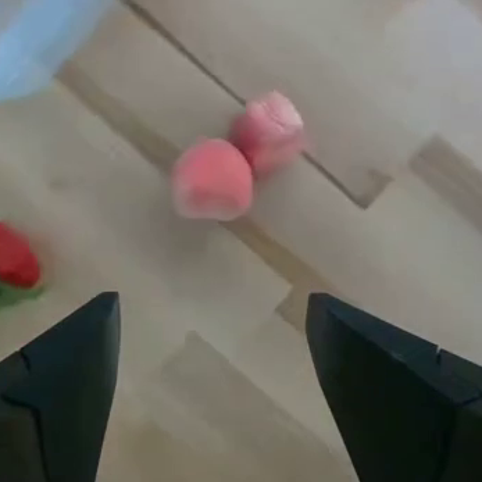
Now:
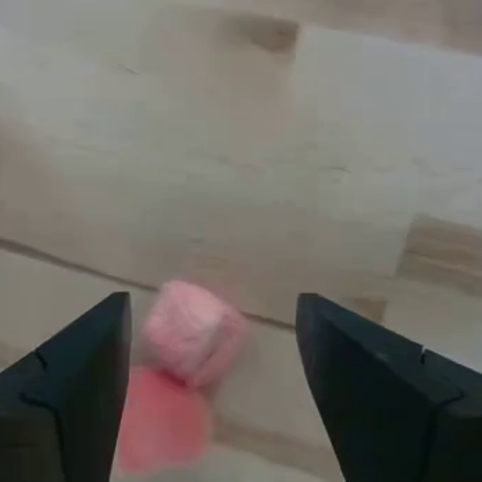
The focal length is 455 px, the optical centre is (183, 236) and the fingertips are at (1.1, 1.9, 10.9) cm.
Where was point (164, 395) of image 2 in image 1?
[233, 159]
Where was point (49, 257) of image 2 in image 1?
[176, 43]
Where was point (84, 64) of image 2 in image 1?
out of view
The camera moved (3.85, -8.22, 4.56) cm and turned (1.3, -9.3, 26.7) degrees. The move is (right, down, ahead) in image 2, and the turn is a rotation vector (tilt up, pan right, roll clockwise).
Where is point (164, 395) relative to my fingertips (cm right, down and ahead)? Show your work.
Same point in image 1: (233, 159)
Lens distortion: small
With the camera's turn undone = (233, 159) rotated by (-1.3, 9.3, -26.7) degrees = (268, 136)
Disparity in y = 136 − 395 = -259 px
Pixels from centre = 136 − 236 = -100 px
Depth = (focal length × move down − pixels from centre × move ahead) ÷ disparity = (455 × (-8.22) − (-100) × 4.56) ÷ (-259) = (-3740.1 − (-456)) ÷ (-259) = -3284.1 ÷ (-259) = 12.7 cm
Right of the camera = (x − centre x) × depth ÷ focal length = (164 − 183) × 12.7 ÷ 455 = -0.5 cm
Down from the camera = (y − centre y) × depth ÷ focal length = (395 − 236) × 12.7 ÷ 455 = 4.4 cm
Offset = (right, down, depth) − fingertips = (-0.5, 4.4, 12.7) − (1.1, 1.9, 10.9) = (-1.6, 2.5, 1.8) cm
Would closing now pinch that exact spot? no
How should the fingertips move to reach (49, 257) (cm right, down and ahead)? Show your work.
Same point in image 1: (176, 43)
Lens distortion: small
With the camera's turn undone = (176, 43) rotated by (-1.3, 9.3, -26.7) degrees = (164, 62)
Disparity in y = 62 − 257 = -195 px
Pixels from centre = 62 − 236 = -174 px
Depth = (focal length × move down − pixels from centre × move ahead) ÷ disparity = (455 × (-8.22) − (-174) × 4.56) ÷ (-195) = (-3740.1 − (-793.44)) ÷ (-195) = -2946.66 ÷ (-195) = 15.1 cm
Right of the camera = (x − centre x) × depth ÷ focal length = (49 − 183) × 15.1 ÷ 455 = -4.4 cm
Down from the camera = (y − centre y) × depth ÷ focal length = (257 − 236) × 15.1 ÷ 455 = 0.7 cm
Offset = (right, down, depth) − fingertips = (-4.4, 0.7, 15.1) − (1.1, 1.9, 10.9) = (-5.5, -1.2, 4.2) cm
Would closing now pinch that exact spot? no
